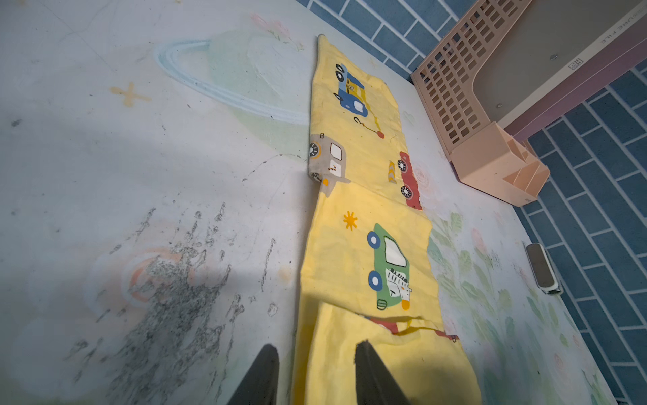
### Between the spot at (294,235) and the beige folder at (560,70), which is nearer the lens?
the spot at (294,235)

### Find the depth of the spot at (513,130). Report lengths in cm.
about 44.6 cm

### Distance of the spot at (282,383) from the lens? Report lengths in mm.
about 144 mm

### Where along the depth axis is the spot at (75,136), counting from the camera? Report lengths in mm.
about 139 mm

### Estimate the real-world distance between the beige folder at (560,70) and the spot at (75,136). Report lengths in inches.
about 23.3 in

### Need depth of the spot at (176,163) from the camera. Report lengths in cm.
about 16.6 cm

